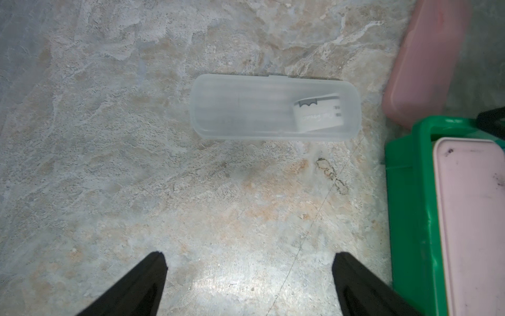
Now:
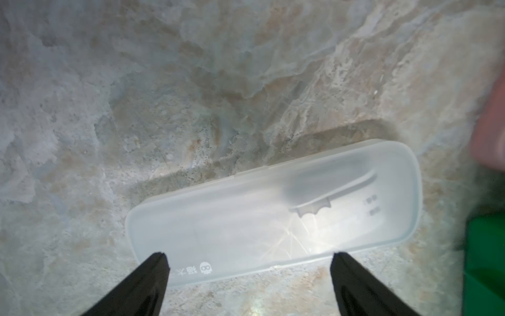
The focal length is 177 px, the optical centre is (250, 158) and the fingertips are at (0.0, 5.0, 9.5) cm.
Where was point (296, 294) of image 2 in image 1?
[286, 178]
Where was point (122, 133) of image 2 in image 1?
[207, 42]
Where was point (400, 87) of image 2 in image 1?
[350, 69]
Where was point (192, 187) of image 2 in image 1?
[241, 76]
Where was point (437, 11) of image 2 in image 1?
[364, 45]
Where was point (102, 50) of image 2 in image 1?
[215, 4]
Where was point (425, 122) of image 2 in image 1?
[362, 88]
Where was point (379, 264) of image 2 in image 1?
[340, 165]
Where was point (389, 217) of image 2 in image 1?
[345, 121]
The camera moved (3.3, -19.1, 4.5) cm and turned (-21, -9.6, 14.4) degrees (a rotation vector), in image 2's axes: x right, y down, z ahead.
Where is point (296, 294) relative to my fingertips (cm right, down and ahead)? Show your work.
In image 1: (286, 178)
Lens distortion: small
Corrected for the turn = (286, 178) rotated by (21, 9.6, -14.4) degrees = (316, 97)
Parallax in y = 97 - 294 = -197 px
Pixels from centre = 97 - 158 = -61 px
Depth = (focal length * move down - pixels from centre * move ahead) / parallax = (177 * (-19.1) - (-61) * 4.5) / (-197) = (-3380.7 - (-274.5)) / (-197) = -3106.2 / (-197) = 15.8 cm
Right of the camera ~ 4.2 cm
Down from the camera ~ 11.4 cm
From the fingertips = (right, down, depth) - fingertips = (4.2, 11.4, 15.8) - (0.0, 5.0, 9.5) = (4.2, 6.4, 6.3) cm
If I closed now, would that point be between the fingertips? no
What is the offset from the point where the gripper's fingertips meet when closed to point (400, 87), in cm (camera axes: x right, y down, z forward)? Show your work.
In image 1: (350, 69)
Lens distortion: small
Corrected for the turn = (350, 69) rotated by (21, 9.6, -14.4) degrees = (394, -105)
Parallax in y = -105 - 87 = -192 px
Pixels from centre = -105 - 158 = -263 px
Depth = (focal length * move down - pixels from centre * move ahead) / parallax = (177 * (-19.1) - (-263) * 4.5) / (-192) = (-3380.7 - (-1183.5)) / (-192) = -2197.2 / (-192) = 11.4 cm
Right of the camera ~ 9.7 cm
Down from the camera ~ -4.3 cm
From the fingertips = (right, down, depth) - fingertips = (9.7, -4.3, 11.4) - (0.0, 5.0, 9.5) = (9.7, -9.3, 1.9) cm
If I closed now, would that point be between the fingertips? no
